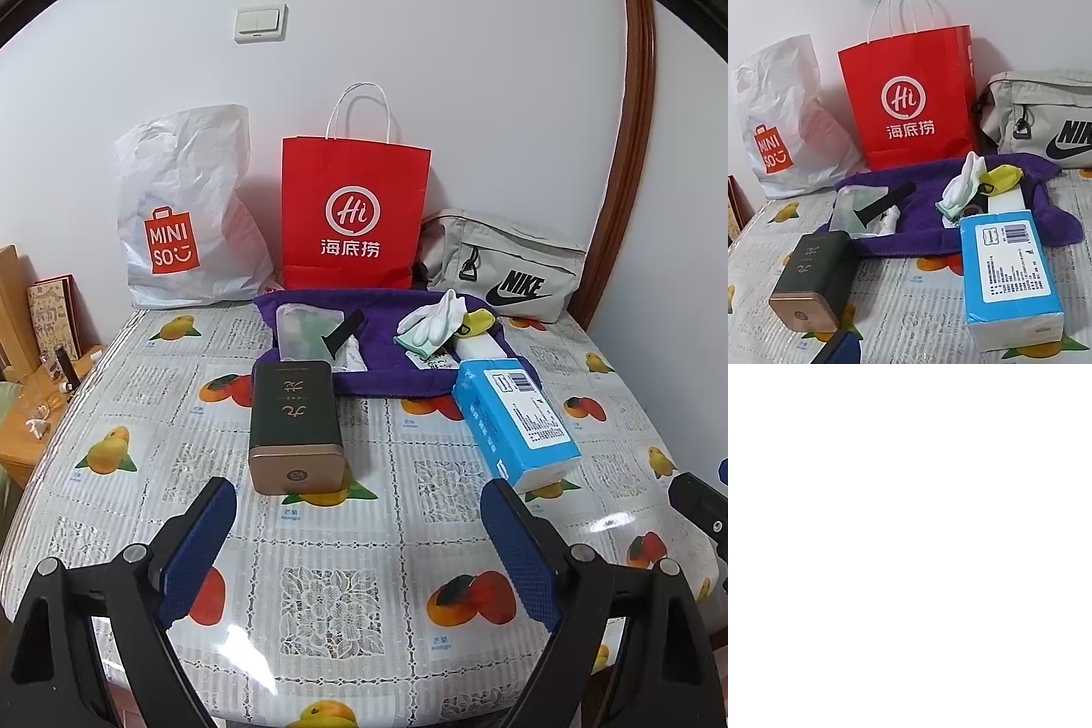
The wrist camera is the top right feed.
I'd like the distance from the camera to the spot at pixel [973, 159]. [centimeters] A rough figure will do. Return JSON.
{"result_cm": 45}
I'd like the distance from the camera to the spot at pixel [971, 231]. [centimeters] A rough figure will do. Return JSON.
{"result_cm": 36}
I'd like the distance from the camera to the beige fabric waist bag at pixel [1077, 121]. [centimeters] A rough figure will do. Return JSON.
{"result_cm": 50}
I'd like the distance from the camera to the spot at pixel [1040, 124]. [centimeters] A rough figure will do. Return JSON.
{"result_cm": 53}
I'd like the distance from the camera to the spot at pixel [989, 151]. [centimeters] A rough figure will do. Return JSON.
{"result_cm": 67}
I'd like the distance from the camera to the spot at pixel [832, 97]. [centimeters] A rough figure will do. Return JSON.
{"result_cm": 76}
